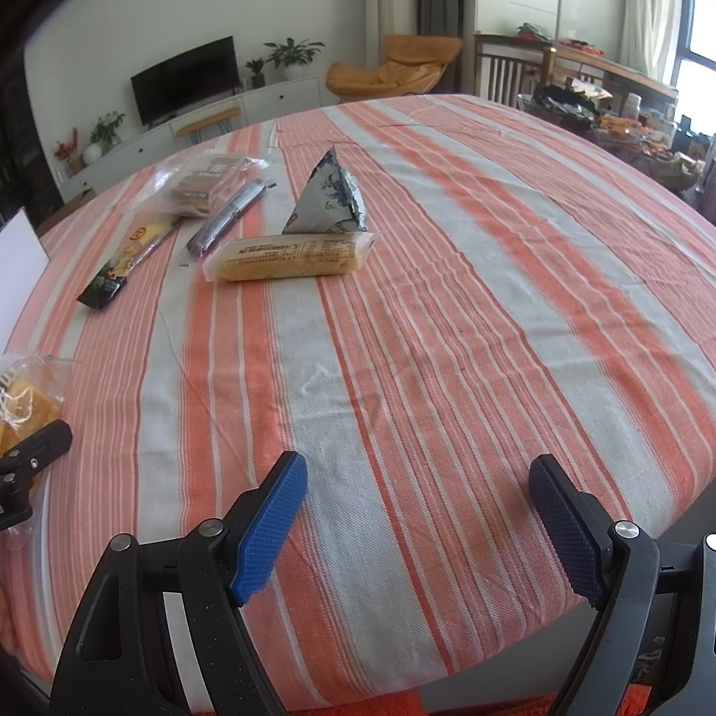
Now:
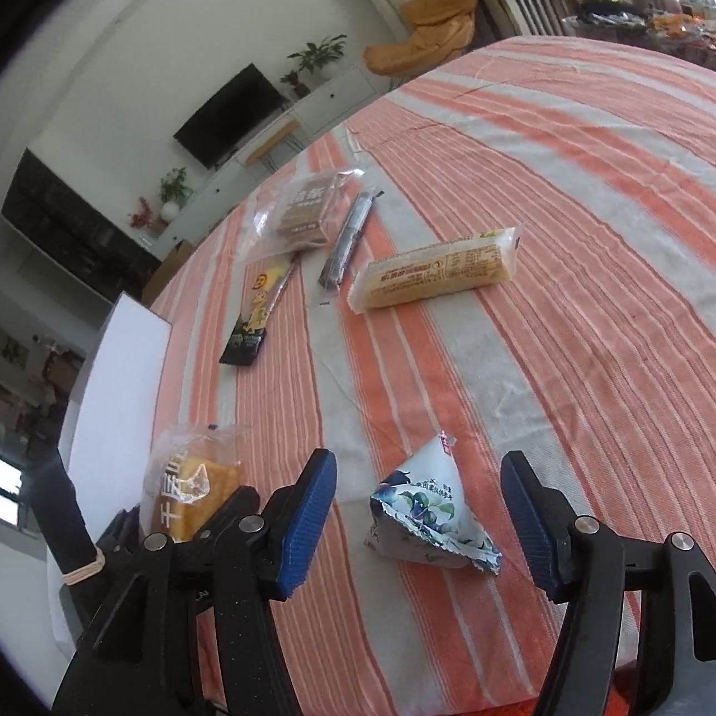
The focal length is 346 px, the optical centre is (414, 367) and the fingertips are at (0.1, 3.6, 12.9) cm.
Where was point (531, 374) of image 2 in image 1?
[345, 361]
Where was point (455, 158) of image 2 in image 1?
[351, 173]
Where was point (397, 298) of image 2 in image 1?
[248, 273]
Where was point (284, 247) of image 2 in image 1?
[171, 208]
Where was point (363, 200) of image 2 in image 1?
[255, 185]
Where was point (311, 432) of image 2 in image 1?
[133, 380]
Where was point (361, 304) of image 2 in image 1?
[214, 271]
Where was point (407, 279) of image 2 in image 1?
[264, 255]
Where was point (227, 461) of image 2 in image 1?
[55, 395]
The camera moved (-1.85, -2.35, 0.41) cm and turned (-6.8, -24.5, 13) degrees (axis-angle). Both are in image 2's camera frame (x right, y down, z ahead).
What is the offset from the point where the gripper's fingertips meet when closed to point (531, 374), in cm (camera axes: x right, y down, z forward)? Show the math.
Match in image 1: (345, 361)
Lens distortion: small
With the camera's turn undone = (345, 361) rotated by (6.8, 24.5, -13) degrees = (490, 318)
Shift in y = 318 − 374 = -56 px
Pixels from centre = 318 − 367 = -49 px
Depth = (focal length × move down − pixels from centre × move ahead) ÷ shift = (346 × (-2.35) − (-49) × 0.41) ÷ (-56) = (-813.1 − (-20.09)) ÷ (-56) = -793.01 ÷ (-56) = 14.2 cm
Right of the camera ≈ 5.0 cm
Down from the camera ≈ 0.3 cm
Offset = (right, down, depth) − fingertips = (5.0, 0.3, 14.2) − (0.1, 3.6, 12.9) = (4.9, -3.3, 1.3) cm
If I closed now, would that point be between the fingertips? no
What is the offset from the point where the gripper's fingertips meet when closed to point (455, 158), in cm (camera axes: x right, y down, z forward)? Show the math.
Match in image 1: (351, 173)
Lens distortion: too large to triangulate
Estimated depth ≈ 24.9 cm
Right of the camera ≈ 3.4 cm
Down from the camera ≈ -17.4 cm
Offset = (right, down, depth) − fingertips = (3.4, -17.4, 24.9) − (0.1, 3.6, 12.9) = (3.3, -21.0, 12.0) cm
If I closed now, would that point be between the fingertips? no
